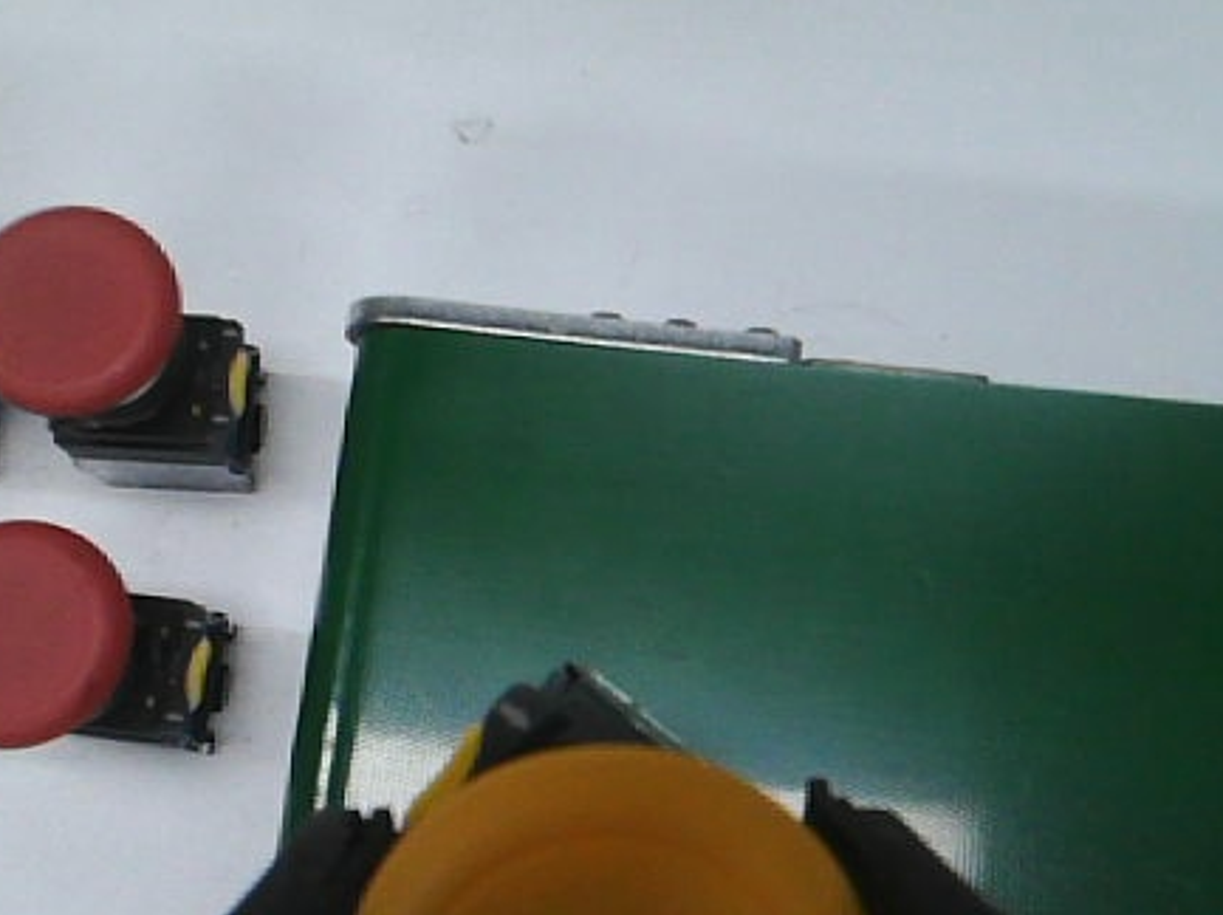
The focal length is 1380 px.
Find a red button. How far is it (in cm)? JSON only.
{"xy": [15, 619], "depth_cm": 23.0}
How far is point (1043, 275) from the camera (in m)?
0.321
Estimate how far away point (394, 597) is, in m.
0.237
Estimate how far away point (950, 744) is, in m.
0.231
